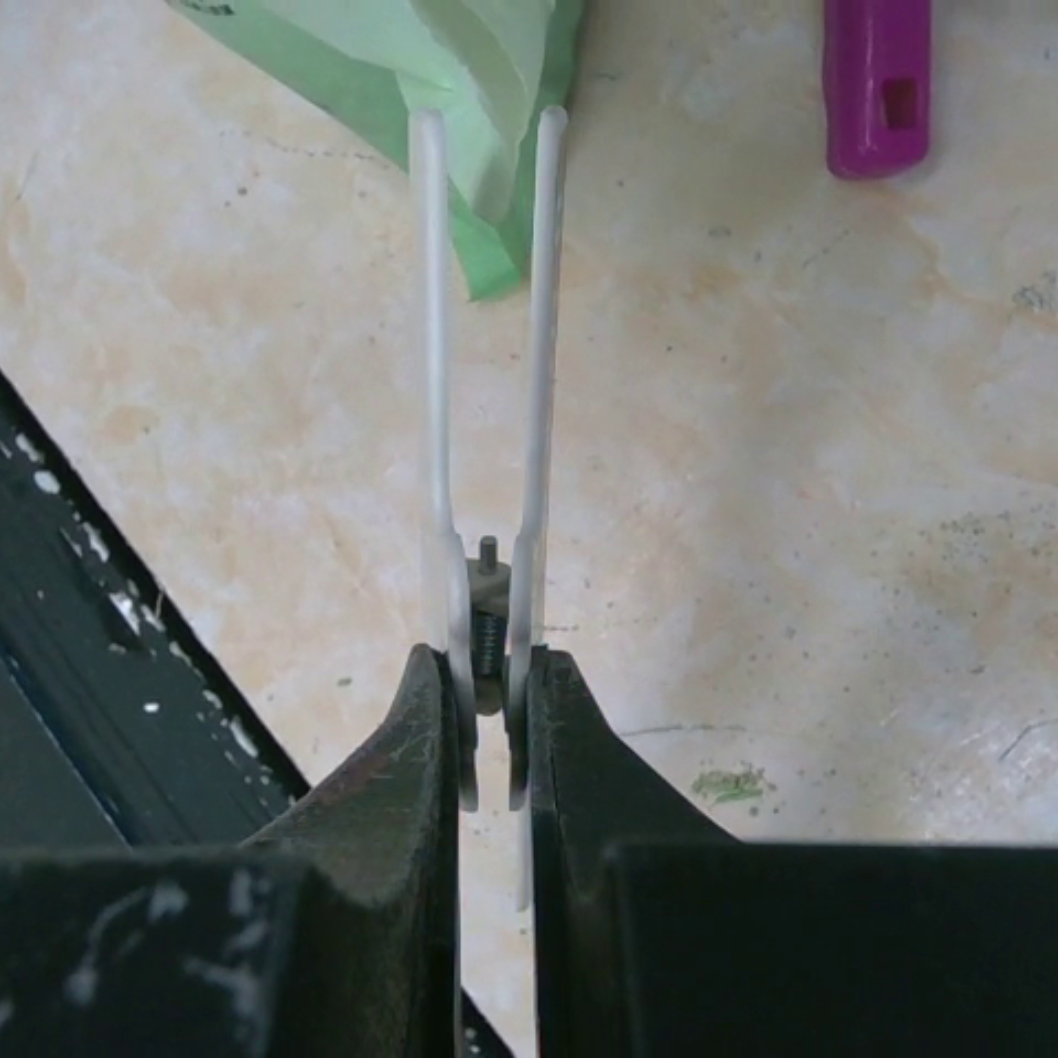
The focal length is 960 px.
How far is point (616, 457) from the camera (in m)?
0.29
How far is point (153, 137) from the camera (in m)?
0.34
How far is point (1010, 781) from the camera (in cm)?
25.7
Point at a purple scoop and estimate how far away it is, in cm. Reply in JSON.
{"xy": [884, 148], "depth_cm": 24.5}
